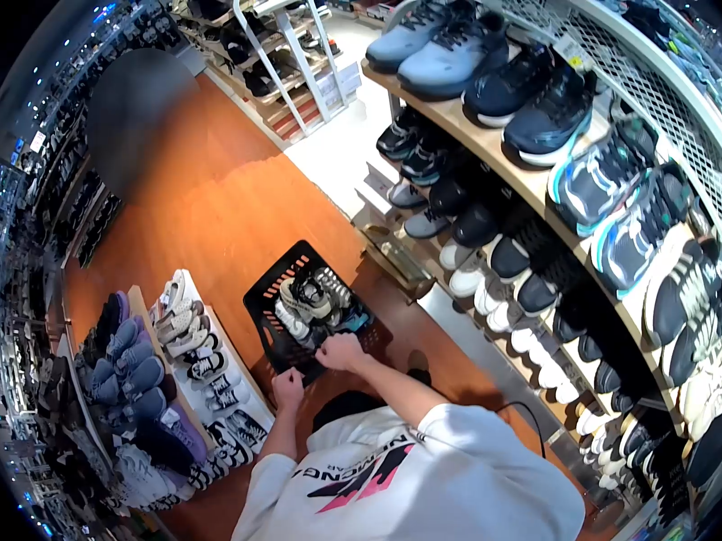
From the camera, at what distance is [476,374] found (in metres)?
1.157

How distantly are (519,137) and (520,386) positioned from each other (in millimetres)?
1208

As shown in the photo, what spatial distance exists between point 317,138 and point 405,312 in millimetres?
1168

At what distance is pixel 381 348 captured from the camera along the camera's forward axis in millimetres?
1317

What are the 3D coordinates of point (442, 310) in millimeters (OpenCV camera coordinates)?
(386, 189, 1273)

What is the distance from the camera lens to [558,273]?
0.492m

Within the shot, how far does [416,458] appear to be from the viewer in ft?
0.908

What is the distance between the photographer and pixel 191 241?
62.89 inches

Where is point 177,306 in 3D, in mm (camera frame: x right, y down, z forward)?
(-844, 166, 1059)

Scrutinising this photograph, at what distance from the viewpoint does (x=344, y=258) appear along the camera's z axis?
4.565 ft

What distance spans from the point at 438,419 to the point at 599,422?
0.861m

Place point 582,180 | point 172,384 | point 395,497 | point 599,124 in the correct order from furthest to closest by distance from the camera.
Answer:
1. point 172,384
2. point 599,124
3. point 582,180
4. point 395,497

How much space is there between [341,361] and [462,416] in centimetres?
27.7

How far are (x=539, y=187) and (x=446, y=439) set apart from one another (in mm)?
383

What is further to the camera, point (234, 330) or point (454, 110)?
point (234, 330)

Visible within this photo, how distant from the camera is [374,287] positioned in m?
1.401

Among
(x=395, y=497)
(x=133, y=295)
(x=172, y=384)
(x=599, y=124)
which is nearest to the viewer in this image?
(x=395, y=497)

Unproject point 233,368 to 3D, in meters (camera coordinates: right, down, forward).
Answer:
(-0.539, 0.411, 1.029)

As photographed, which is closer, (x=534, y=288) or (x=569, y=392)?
(x=534, y=288)

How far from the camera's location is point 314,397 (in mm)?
1297

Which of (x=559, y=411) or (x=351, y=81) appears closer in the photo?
(x=559, y=411)

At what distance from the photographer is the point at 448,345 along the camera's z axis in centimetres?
122.4

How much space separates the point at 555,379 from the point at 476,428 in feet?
2.133
